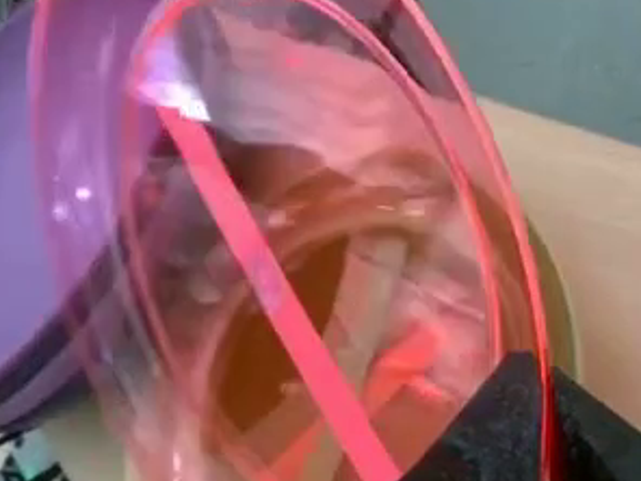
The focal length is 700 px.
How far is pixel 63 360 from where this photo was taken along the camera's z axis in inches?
9.47

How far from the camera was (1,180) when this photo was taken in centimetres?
32.2

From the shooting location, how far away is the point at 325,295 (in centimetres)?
16.4

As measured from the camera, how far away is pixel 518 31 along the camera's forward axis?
160.5 cm

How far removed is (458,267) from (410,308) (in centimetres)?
1.7

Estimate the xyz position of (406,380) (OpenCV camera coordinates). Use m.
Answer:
(0.018, 0.030, 0.148)

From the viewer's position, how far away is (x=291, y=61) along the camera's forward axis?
15.6cm

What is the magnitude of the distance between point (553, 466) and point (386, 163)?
73 mm

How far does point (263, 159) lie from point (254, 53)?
0.078 feet

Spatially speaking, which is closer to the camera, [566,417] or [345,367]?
[566,417]

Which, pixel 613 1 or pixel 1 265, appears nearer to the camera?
pixel 1 265

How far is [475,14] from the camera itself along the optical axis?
1727 millimetres

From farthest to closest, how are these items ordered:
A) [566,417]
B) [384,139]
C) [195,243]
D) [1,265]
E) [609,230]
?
1. [1,265]
2. [195,243]
3. [609,230]
4. [384,139]
5. [566,417]

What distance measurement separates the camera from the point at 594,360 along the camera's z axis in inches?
6.23

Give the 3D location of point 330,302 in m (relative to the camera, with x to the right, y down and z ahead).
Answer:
(0.003, 0.014, 0.164)

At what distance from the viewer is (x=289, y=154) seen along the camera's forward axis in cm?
16.3

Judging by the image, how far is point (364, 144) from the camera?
0.146 m

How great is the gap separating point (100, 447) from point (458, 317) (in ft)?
0.630

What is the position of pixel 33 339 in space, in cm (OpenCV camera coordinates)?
(-8.5, 3.0, 23.3)

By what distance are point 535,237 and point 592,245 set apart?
1.5cm

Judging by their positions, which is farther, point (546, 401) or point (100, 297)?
point (100, 297)

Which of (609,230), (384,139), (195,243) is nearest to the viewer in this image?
(384,139)
